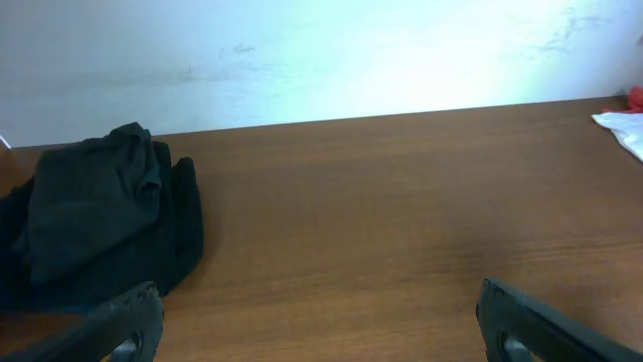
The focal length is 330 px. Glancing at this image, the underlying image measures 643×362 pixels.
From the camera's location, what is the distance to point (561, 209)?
1.764 feet

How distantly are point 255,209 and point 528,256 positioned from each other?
16.66 inches

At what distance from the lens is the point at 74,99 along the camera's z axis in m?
0.63

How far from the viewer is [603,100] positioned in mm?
801

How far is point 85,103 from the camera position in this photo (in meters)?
0.64

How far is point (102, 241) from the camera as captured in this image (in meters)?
0.38

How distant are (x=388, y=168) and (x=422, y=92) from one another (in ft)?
0.76

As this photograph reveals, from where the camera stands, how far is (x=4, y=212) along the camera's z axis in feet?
1.46

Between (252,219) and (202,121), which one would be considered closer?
(252,219)

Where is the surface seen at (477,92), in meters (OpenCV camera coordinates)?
(0.358, -0.208, 0.752)

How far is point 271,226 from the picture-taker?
51.8 centimetres

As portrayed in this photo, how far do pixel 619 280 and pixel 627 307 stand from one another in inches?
1.61

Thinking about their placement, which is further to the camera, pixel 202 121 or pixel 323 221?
pixel 202 121

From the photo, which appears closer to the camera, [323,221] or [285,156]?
[323,221]

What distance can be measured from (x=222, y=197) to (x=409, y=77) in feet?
1.51

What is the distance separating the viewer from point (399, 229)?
1.675 ft

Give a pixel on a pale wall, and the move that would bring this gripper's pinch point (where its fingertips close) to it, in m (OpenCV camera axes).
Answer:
(322,50), offset (-0.001, -0.290, 0.544)

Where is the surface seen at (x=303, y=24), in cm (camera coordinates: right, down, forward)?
(-3.6, -29.0, 60.2)
